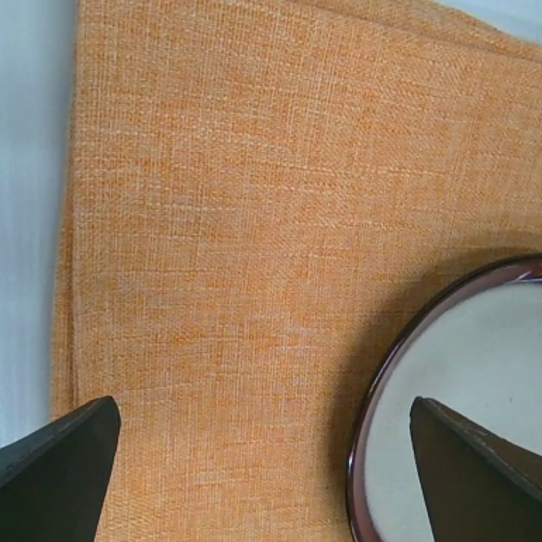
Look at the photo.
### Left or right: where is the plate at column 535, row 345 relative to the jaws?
Right.

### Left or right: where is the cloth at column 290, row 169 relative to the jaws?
Right.

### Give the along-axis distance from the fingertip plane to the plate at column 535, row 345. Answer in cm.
10.6 centimeters.

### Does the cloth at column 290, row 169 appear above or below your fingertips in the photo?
Above.

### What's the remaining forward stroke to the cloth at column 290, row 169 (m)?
0.120 meters.

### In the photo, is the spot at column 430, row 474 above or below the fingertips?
Below.

